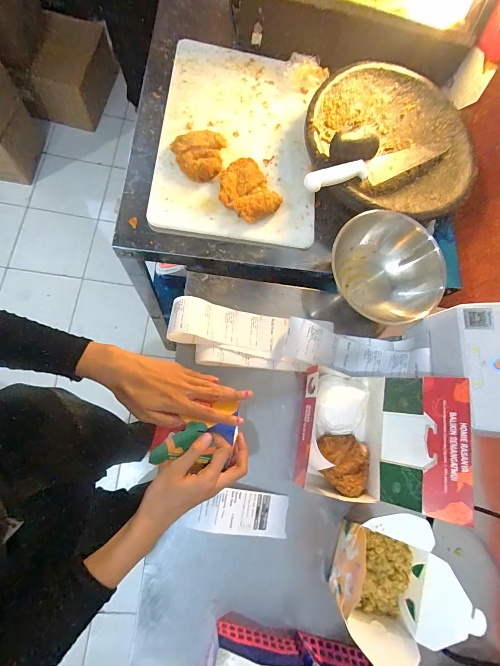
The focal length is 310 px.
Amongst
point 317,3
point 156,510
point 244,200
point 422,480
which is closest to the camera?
point 156,510

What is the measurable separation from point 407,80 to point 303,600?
0.945 m

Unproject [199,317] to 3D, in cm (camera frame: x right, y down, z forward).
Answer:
(-7.8, -2.3, 48.0)

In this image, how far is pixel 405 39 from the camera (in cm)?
68.4

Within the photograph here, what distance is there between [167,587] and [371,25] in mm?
1088

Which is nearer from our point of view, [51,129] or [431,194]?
[431,194]

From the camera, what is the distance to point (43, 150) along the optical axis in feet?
4.688

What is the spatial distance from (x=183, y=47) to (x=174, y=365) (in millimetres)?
682

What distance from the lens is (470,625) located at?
0.358m

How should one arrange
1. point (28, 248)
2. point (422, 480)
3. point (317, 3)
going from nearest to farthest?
point (422, 480) → point (317, 3) → point (28, 248)

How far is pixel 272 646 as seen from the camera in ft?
1.307

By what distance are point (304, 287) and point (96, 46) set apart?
1.304 meters

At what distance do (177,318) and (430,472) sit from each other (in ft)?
1.303

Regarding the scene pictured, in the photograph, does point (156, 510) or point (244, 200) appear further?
point (244, 200)

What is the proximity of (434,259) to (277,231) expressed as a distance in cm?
26.0

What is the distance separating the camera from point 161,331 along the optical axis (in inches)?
36.16

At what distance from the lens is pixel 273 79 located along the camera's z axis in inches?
26.02

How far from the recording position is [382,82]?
0.627 meters

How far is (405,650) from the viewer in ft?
1.200

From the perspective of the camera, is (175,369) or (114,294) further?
(114,294)

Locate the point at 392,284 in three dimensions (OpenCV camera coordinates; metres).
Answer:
(0.261, -0.089, 0.571)

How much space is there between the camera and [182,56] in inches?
24.99

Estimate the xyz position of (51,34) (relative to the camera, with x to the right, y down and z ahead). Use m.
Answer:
(-0.698, -1.054, 1.098)
